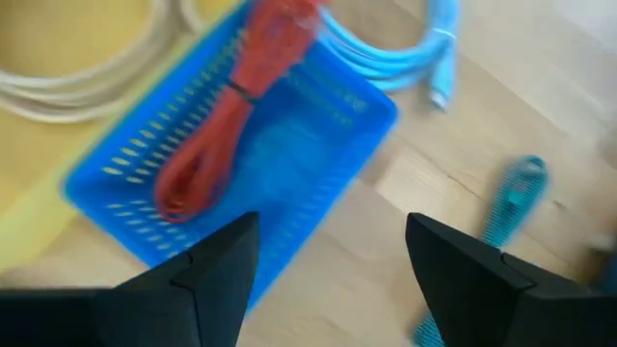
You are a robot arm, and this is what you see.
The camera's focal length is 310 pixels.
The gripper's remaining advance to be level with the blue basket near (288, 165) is 12.2 centimeters.
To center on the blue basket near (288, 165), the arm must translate left.
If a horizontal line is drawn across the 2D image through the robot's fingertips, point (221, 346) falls below it.
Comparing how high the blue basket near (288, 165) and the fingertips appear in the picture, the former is higher.
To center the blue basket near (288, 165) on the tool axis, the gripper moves 2.4 centimeters left and 2.0 centimeters down.
